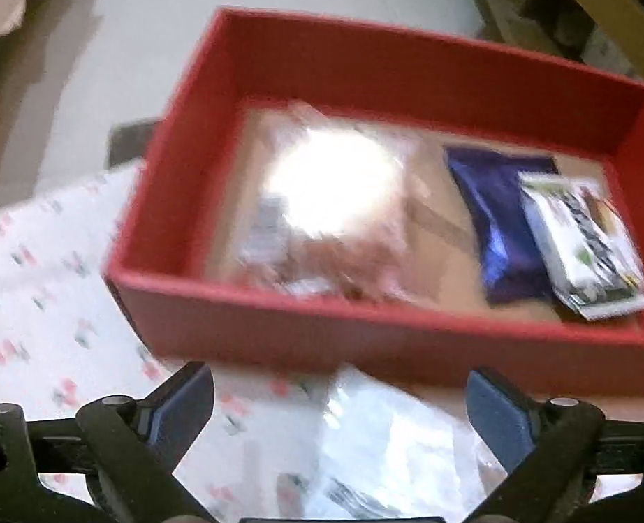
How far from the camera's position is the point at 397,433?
19.1 centimetres

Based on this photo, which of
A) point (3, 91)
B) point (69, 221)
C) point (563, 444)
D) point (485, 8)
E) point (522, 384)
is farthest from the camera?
point (485, 8)

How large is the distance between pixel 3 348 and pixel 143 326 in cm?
8.8

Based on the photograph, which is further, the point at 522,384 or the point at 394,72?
the point at 394,72

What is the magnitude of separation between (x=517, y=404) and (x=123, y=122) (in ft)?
2.408

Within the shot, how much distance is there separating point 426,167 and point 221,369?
167 mm

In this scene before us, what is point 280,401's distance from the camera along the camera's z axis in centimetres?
22.5

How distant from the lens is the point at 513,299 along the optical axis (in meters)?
0.256

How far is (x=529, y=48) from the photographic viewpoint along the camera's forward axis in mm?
662

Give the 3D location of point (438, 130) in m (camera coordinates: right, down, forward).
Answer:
(0.074, -0.083, 0.322)

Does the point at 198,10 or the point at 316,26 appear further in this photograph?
the point at 198,10

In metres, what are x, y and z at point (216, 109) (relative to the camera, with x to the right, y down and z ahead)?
(-0.058, -0.083, 0.276)

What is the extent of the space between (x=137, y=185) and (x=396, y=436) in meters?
0.140

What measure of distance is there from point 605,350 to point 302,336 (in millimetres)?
120

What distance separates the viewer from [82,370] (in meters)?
0.224

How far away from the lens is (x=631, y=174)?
0.298m

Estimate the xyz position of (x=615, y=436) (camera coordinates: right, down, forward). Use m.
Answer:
(0.054, 0.033, 0.083)

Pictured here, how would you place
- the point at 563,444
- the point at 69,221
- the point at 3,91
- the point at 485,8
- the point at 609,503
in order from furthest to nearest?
the point at 485,8 > the point at 3,91 > the point at 69,221 > the point at 563,444 > the point at 609,503

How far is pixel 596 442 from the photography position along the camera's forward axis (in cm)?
8.3

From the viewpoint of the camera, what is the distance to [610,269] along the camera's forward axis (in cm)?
23.9

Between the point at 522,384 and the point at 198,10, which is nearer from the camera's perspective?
the point at 522,384

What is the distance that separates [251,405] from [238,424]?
1.1cm

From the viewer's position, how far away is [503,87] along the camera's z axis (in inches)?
11.52
